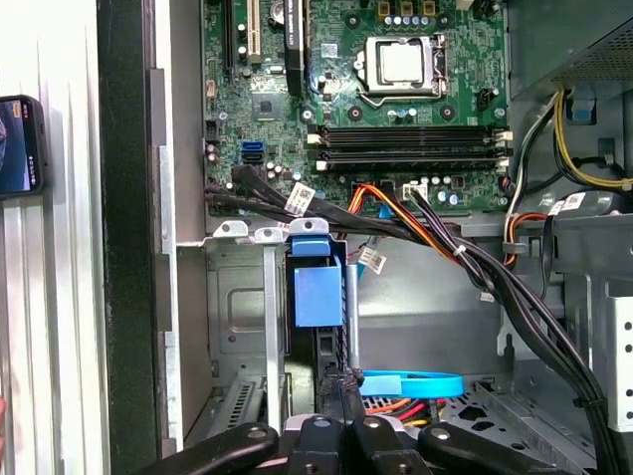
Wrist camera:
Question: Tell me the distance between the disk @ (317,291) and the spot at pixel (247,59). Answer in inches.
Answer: roughly 8.7 in

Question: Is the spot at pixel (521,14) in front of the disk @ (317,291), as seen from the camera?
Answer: no

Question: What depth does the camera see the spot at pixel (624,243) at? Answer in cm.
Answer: roughly 20.9 cm

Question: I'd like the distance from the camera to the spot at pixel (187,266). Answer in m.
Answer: roughly 0.266 m

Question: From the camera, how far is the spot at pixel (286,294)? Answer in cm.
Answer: roughly 18.2 cm

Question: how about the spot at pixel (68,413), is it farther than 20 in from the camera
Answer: no

